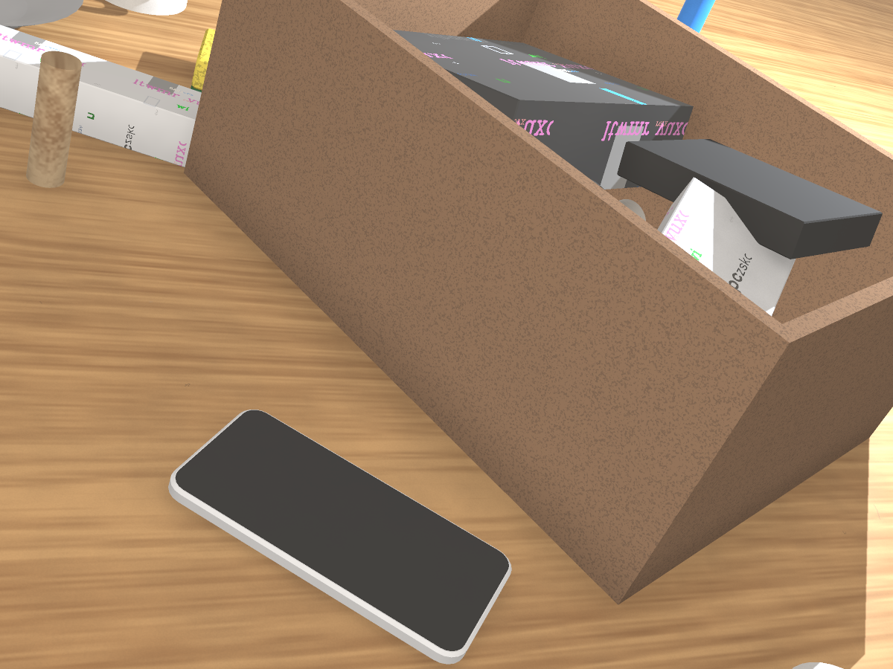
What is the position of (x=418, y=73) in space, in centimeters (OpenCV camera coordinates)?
(-1.4, -13.4, 55.1)

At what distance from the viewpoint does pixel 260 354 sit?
595 millimetres

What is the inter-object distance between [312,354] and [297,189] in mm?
103

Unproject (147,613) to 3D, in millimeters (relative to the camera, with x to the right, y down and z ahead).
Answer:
(-122, 114, 440)

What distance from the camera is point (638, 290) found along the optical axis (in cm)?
48.6

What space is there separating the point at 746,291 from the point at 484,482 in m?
0.175

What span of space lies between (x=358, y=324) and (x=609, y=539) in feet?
0.639

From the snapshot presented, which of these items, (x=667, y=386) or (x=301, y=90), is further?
(x=301, y=90)

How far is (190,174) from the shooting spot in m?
0.713

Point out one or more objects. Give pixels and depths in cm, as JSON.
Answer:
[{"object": "cylinder", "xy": [53, 118], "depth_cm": 62.5}]

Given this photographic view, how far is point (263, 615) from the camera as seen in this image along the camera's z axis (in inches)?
18.05

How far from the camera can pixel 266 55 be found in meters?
0.632

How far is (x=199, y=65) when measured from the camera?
31.22 inches

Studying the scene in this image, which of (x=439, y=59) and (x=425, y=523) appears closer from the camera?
(x=425, y=523)

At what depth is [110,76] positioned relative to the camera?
0.711 metres

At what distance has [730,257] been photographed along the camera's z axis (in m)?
0.592

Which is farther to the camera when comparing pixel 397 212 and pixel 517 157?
pixel 397 212

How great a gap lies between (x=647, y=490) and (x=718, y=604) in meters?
0.096
